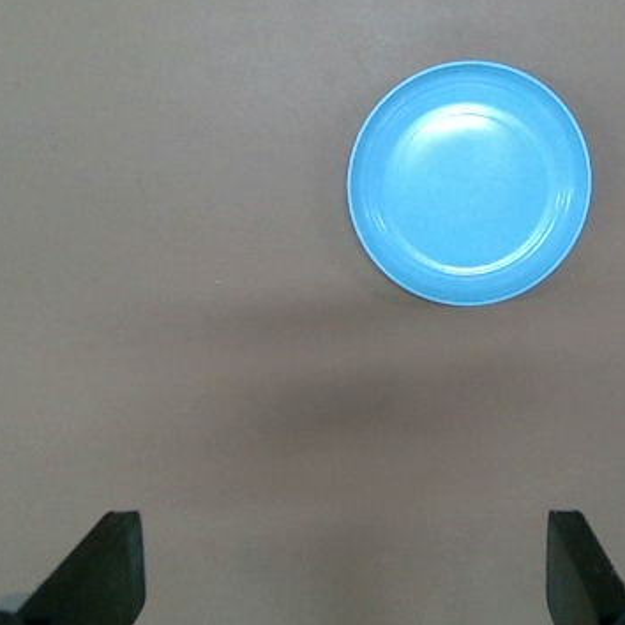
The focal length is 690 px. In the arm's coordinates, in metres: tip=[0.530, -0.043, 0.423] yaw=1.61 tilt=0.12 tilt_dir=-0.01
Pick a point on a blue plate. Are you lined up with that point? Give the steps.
Blue plate: pixel (468, 188)
Going straight down, the gripper lands at: (380, 239)
Gap right in the image: about 0.075 m
Gap up in the image: about 0.039 m
Image right, in the arm's axes = (cos(yaw), sin(yaw)) = (cos(1.61), sin(1.61)) = (-0.039, 0.999)
Image up, in the arm's axes = (-sin(yaw), cos(yaw)) = (-0.999, -0.039)
Move = gap right * image right + gap up * image up = 0.075 * (-0.039, 0.999) + 0.039 * (-0.999, -0.039) = (-0.042, 0.073) m
Goal = tip + move = (0.530, -0.043) + (-0.042, 0.073) = (0.488, 0.030) m
Length of the move = sqrt((-0.042)^2 + 0.073^2) = 0.084 m
Lined up (within 0.02 m)? 0.084 >= 0.02, so no
